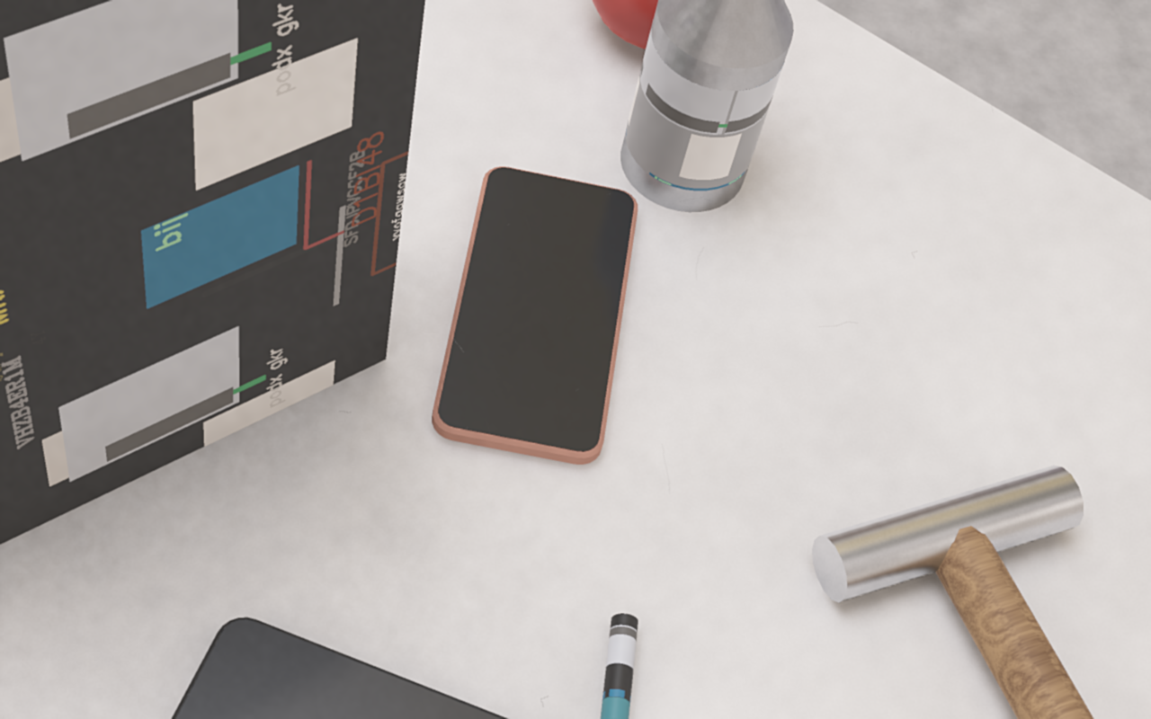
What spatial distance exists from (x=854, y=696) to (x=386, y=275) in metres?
0.24

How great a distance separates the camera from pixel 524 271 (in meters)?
0.78

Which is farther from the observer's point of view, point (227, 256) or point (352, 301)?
point (352, 301)

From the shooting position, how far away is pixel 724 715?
2.231 ft

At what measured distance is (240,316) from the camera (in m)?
0.66

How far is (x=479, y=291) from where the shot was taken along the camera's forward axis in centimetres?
76.7

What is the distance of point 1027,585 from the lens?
0.73 metres

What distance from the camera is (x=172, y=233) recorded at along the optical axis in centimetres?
59.7

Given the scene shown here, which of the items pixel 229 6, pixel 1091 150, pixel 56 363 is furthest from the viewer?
pixel 1091 150

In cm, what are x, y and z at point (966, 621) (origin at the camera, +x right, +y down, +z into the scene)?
(15.1, 10.2, 70.6)

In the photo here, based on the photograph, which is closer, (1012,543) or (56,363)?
(56,363)

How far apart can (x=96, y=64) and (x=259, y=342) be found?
182 millimetres

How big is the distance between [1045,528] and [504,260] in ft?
0.82

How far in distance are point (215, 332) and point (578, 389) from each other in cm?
16.0

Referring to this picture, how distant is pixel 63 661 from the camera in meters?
0.65

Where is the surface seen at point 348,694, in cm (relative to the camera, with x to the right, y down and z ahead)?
(-8.2, 12.0, 65.4)

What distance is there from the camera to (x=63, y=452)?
65.5cm
